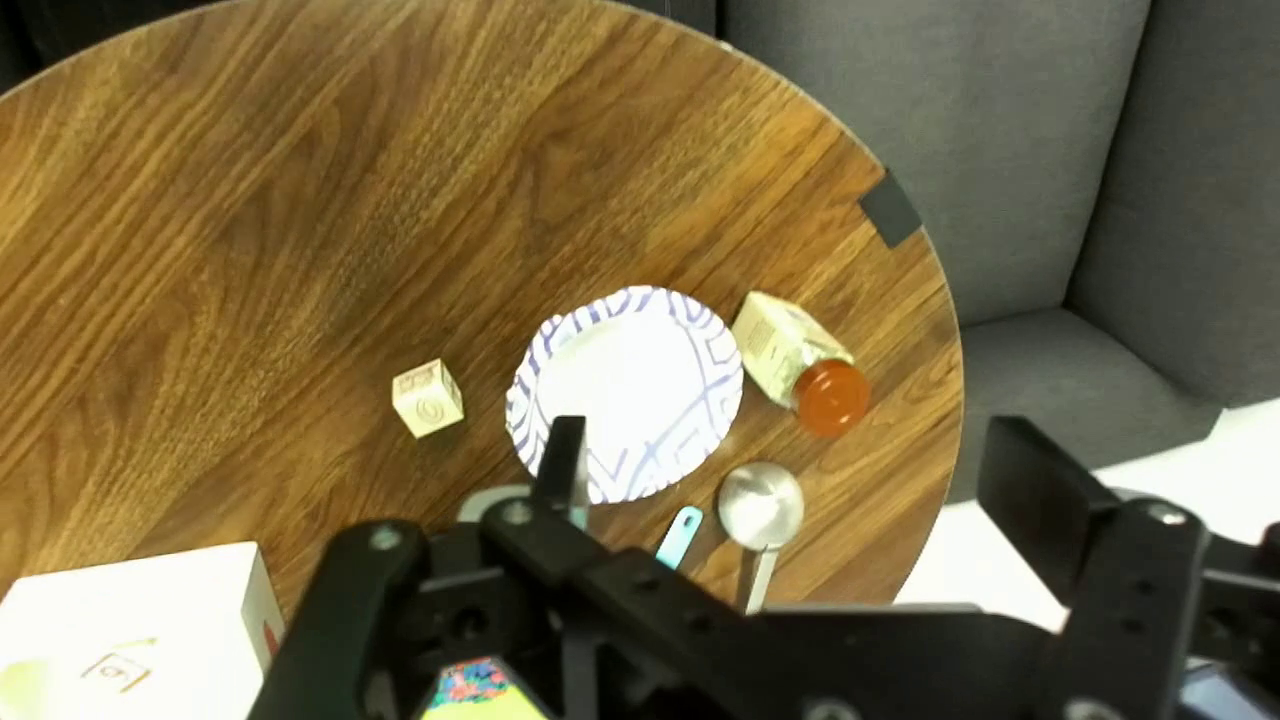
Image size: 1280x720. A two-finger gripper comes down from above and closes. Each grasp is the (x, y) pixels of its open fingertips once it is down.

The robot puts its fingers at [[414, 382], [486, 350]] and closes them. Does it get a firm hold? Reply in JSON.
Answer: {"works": false, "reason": "finger_hits_object"}

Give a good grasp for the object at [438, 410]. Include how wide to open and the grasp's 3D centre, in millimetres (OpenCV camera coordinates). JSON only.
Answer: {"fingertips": [[387, 408], [471, 371]], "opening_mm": 54, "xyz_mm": [-130, 16, 443]}

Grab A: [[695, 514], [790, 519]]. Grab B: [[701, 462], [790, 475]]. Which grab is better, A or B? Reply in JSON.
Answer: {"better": "A", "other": "slips"}

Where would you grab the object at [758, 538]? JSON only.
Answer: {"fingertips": [[706, 526], [805, 471]]}

